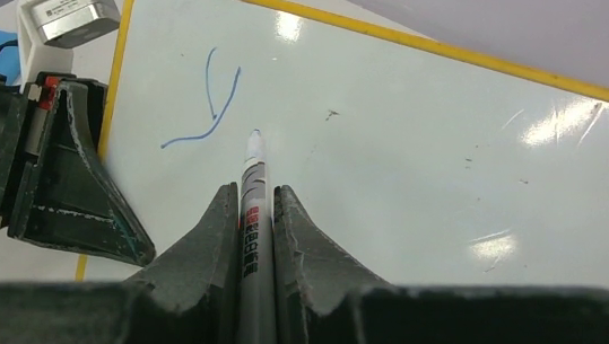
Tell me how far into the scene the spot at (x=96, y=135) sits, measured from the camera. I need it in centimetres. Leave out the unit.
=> 30.1
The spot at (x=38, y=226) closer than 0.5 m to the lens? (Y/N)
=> Y
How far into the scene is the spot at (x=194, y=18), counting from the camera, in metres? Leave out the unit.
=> 0.274
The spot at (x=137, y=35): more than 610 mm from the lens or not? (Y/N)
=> N
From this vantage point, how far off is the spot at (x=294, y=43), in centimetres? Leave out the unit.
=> 26.8
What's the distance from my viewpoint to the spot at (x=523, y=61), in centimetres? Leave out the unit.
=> 61.9
